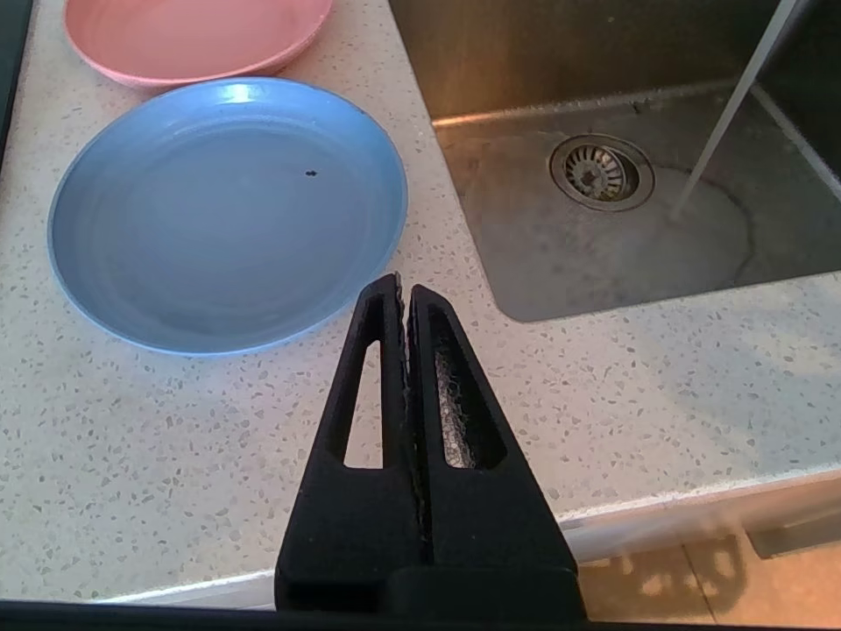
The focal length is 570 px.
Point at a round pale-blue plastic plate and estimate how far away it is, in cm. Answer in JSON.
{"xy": [228, 210], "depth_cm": 34.6}
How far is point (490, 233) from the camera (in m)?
0.613
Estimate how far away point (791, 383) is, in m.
0.286
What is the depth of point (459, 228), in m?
0.341
